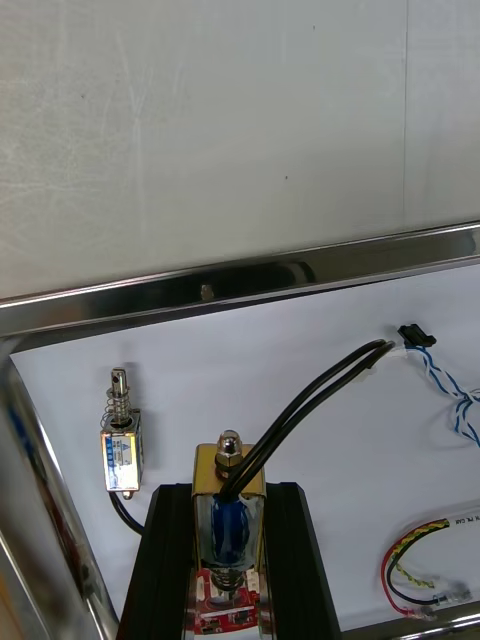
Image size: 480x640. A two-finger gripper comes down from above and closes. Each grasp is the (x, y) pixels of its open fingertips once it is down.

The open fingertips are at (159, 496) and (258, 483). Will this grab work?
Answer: No

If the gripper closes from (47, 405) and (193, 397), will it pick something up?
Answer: Yes

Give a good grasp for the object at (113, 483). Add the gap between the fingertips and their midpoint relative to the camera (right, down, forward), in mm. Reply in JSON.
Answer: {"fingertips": [[78, 425], [166, 414]], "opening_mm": 36, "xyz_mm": [-44, 45, 161]}

